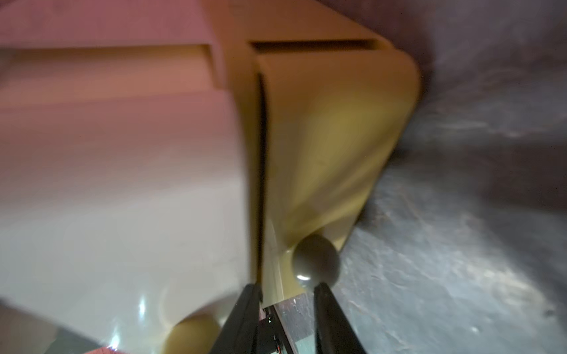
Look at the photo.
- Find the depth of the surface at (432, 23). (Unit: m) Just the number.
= 0.08
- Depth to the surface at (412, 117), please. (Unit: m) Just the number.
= 0.10
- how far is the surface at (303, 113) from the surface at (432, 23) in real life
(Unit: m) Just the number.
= 0.06
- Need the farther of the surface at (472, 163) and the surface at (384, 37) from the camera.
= surface at (384, 37)
